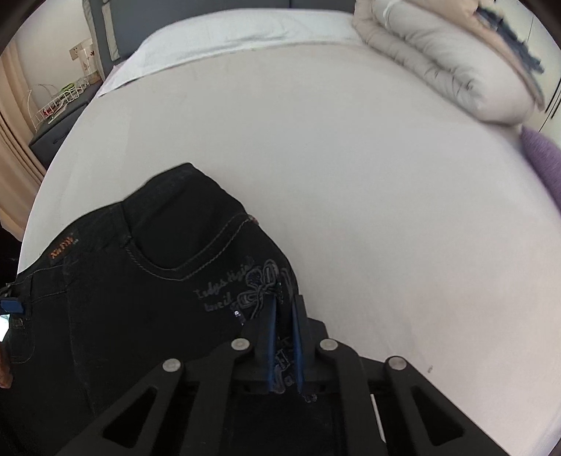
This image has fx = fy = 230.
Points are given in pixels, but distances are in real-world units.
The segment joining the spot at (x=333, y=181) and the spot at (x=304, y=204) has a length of 4.0 cm.
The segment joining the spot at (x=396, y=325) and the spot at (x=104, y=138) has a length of 47.0 cm.
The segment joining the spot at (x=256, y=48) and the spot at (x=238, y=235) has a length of 59.7 cm.
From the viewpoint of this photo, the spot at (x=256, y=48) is 46.9 cm away.
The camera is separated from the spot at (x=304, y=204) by 19.2 cm.
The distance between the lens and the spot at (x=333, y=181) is 20.6 cm.
